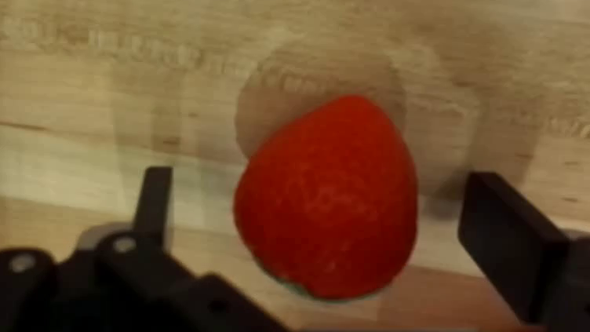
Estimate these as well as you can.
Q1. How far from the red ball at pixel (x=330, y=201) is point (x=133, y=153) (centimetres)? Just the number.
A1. 7.0

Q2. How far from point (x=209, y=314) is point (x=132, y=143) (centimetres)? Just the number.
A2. 8.8

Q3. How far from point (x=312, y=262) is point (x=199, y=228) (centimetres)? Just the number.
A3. 6.3

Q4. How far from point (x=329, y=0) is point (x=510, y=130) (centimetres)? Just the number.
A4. 6.0

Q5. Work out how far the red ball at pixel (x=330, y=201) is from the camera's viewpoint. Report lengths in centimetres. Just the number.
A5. 12.4

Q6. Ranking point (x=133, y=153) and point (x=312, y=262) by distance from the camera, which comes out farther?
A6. point (x=133, y=153)

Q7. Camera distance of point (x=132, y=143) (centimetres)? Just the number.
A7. 16.4

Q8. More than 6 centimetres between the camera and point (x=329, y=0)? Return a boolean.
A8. True

